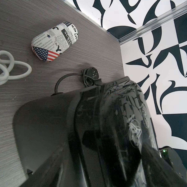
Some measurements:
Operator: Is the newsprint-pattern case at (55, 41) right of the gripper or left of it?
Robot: left
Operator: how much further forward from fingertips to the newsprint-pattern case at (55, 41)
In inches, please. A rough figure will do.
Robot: 9
